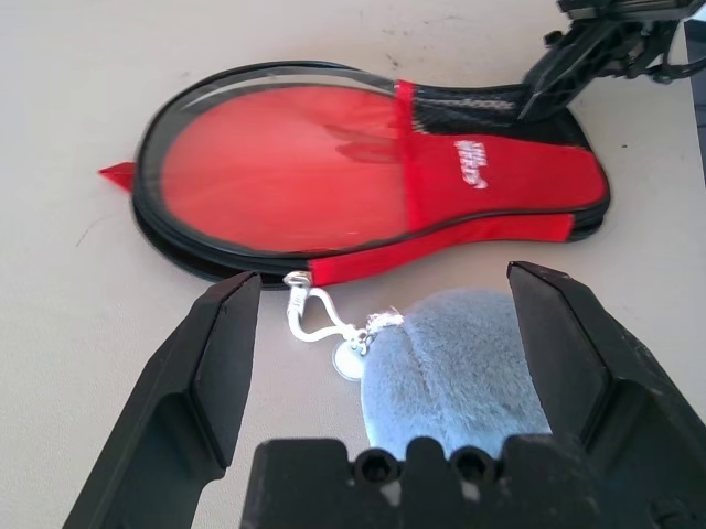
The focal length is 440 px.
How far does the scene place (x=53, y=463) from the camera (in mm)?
176

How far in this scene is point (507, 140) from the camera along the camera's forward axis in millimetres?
266

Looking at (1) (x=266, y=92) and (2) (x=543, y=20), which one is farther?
(2) (x=543, y=20)

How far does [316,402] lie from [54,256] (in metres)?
0.16

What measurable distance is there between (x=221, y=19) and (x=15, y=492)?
1.207ft

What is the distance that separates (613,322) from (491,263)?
0.545 ft

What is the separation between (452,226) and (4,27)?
1.250 ft

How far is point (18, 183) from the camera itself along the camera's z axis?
25.4 cm

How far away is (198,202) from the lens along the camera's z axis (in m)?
0.24

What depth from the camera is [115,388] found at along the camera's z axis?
7.67 inches

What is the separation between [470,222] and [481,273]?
0.098ft

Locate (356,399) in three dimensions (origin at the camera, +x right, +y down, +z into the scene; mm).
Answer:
(1, 62, 203)

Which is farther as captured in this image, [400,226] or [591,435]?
[400,226]

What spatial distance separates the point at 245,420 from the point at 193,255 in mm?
89

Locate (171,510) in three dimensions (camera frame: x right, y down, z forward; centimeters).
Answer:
(-3.1, 4.2, 7.4)

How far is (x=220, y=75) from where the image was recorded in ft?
1.00

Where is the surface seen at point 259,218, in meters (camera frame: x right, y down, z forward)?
(-0.053, -0.027, 0.242)

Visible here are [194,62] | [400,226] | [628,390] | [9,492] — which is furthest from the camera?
[194,62]

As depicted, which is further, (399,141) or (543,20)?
(543,20)

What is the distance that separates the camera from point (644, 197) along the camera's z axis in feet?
0.95

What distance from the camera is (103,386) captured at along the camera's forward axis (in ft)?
0.64

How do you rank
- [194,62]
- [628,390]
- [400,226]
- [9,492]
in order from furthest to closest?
[194,62]
[400,226]
[9,492]
[628,390]

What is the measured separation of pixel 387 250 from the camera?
227 mm
